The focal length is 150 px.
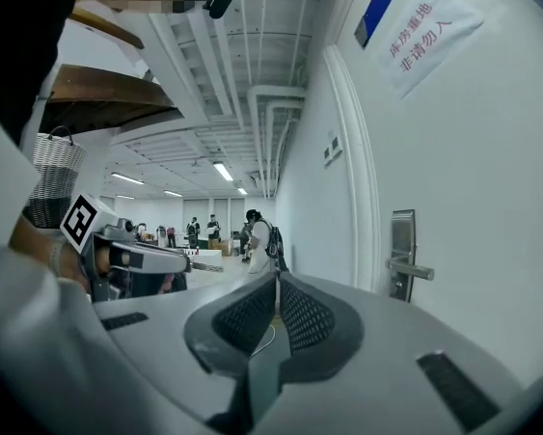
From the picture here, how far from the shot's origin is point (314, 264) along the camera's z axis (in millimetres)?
1050

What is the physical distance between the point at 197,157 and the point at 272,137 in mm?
1554

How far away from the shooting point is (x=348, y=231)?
0.568 meters

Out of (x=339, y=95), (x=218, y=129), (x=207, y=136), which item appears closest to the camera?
(x=339, y=95)

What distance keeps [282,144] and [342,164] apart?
4.891 ft

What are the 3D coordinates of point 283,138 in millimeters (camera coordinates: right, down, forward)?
(141, -1010, 1703)

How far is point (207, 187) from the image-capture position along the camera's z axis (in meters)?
3.734

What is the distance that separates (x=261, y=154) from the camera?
2266 millimetres

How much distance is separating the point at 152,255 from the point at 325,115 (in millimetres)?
946

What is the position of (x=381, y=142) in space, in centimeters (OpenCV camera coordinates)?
(32.8, -22.1, 33.5)

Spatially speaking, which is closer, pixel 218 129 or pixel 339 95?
pixel 339 95

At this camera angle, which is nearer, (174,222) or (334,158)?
(334,158)

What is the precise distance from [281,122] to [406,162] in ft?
5.648

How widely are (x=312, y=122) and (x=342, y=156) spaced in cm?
57.3

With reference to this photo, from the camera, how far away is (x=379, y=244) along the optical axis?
385mm

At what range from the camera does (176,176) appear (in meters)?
3.092

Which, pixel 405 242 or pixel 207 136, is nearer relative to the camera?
pixel 405 242

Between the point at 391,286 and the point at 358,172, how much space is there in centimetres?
38.3

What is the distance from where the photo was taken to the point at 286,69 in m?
0.955

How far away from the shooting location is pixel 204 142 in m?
2.177

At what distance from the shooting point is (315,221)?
1.018 meters

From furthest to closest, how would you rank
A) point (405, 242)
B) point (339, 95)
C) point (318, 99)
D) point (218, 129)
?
1. point (218, 129)
2. point (318, 99)
3. point (339, 95)
4. point (405, 242)

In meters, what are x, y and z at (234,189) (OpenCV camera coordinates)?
(-0.969, -0.727, 3.743)
